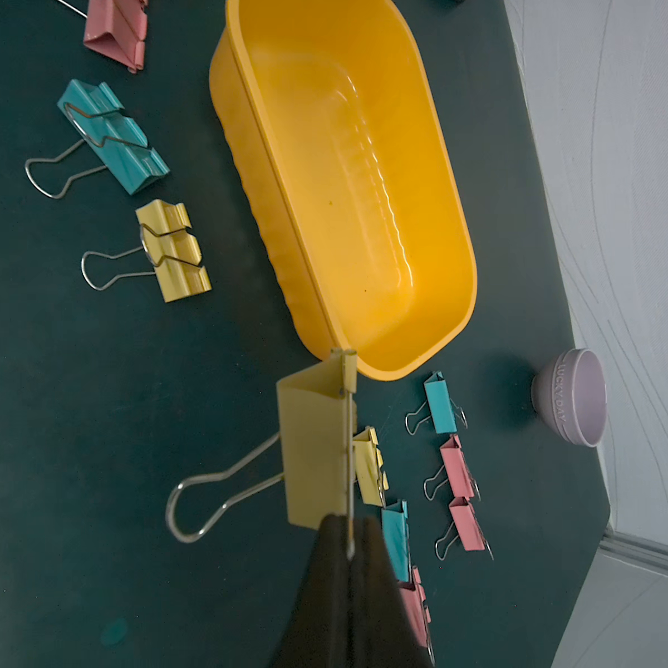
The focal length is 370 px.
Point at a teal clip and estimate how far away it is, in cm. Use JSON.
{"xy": [394, 513], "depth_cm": 31.7}
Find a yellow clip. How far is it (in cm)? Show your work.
Location: (168, 242)
Endpoints: (148, 257), (196, 240)
Size in the image = sqrt((196 - 148)^2 + (257 - 240)^2) = 51 px
Real size ≈ 2.9 cm
Depth = focal length * real size / size in the image = 370 * 2.9 / 51 = 21.0 cm
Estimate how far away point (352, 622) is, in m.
0.066
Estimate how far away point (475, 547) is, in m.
0.386
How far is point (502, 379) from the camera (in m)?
0.480
